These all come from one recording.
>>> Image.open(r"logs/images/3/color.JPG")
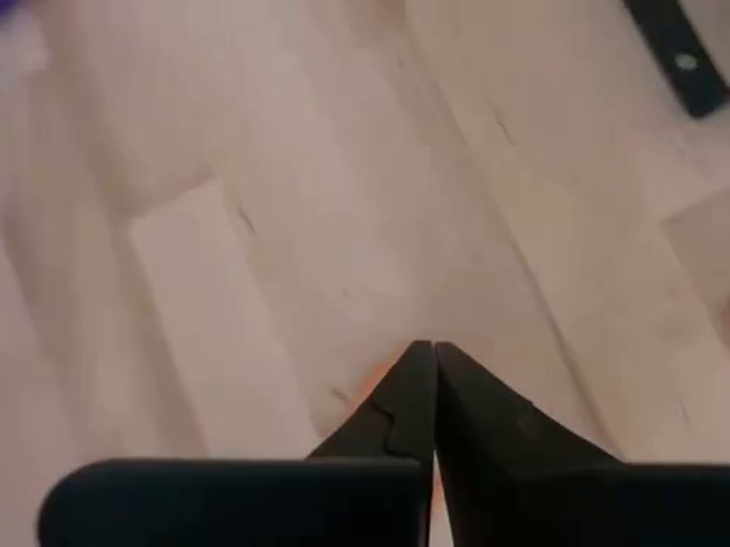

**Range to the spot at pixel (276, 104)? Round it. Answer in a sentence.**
The camera sees the spot at pixel (276, 104) at a depth of 19 centimeters.

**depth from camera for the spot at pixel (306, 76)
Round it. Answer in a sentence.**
From the look of it, the spot at pixel (306, 76) is 19 centimeters from the camera.

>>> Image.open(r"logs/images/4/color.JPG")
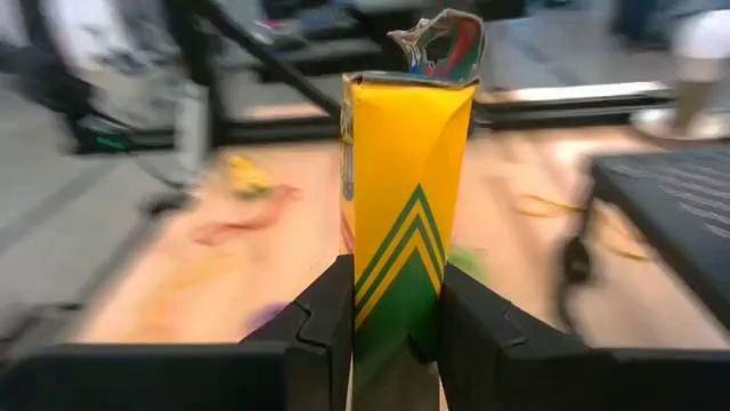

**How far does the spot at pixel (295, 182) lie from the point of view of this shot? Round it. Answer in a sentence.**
The spot at pixel (295, 182) lies at roughly 50 centimeters from the camera.

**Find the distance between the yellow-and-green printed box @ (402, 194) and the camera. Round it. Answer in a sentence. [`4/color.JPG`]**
In camera coordinates, the yellow-and-green printed box @ (402, 194) has a depth of 8 centimeters.

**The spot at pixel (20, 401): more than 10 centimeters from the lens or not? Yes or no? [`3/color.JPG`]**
Yes.

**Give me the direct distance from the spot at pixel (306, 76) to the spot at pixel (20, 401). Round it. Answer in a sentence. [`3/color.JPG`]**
The 3D distance between the spot at pixel (306, 76) and the spot at pixel (20, 401) comes to 17 centimeters.

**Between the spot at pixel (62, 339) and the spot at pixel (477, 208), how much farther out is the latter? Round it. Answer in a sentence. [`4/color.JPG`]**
From the viewpoint, the spot at pixel (477, 208) is farther than the spot at pixel (62, 339) by approximately 10 centimeters.

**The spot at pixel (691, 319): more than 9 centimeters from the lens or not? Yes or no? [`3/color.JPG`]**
Yes.

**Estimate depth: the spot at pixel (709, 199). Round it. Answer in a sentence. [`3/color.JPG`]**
The estimated depth of the spot at pixel (709, 199) from the camera is 16 centimeters.

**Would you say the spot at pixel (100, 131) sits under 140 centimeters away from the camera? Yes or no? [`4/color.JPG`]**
Yes.

